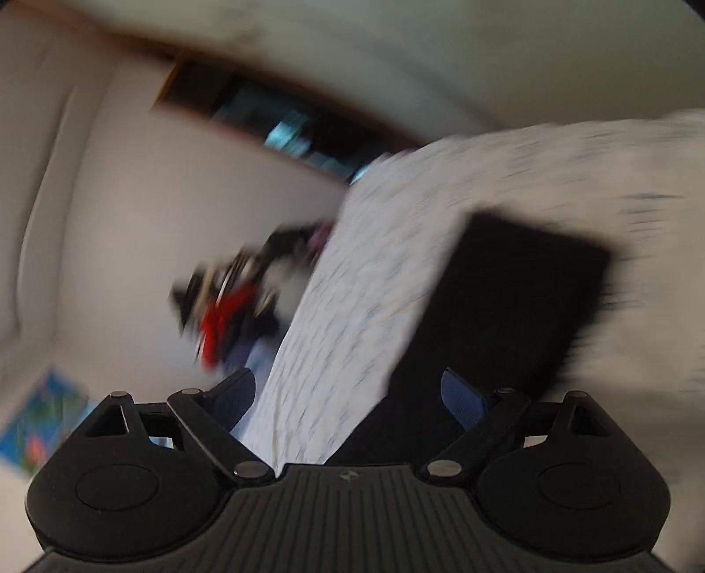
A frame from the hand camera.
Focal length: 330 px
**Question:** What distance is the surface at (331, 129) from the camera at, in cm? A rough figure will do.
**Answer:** 353 centimetres

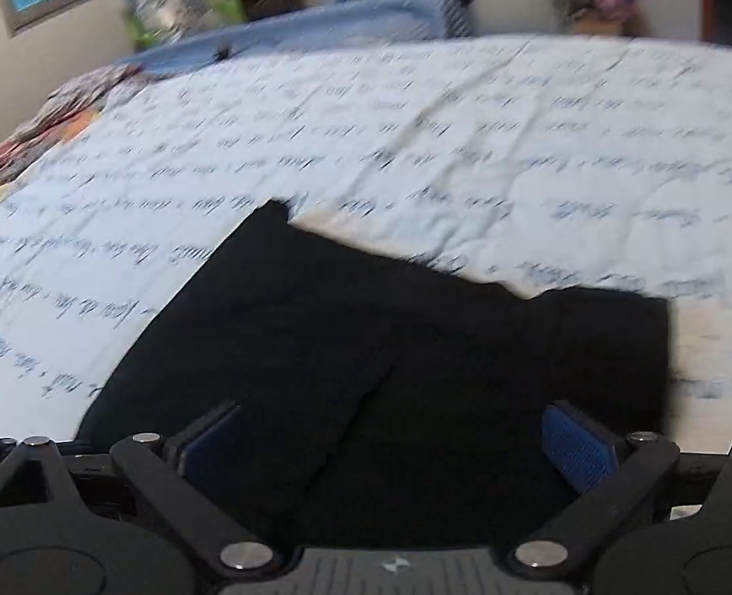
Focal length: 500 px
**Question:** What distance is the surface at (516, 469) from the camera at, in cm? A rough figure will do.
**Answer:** 16 centimetres

